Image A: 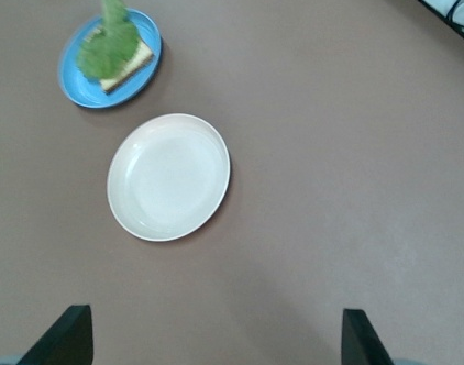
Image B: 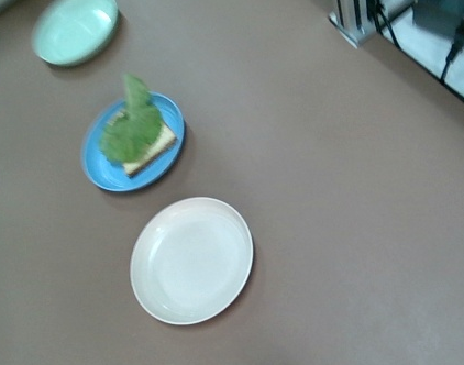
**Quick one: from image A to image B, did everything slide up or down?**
Down.

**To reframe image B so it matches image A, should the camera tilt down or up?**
Down.

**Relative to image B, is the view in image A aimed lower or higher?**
Lower.

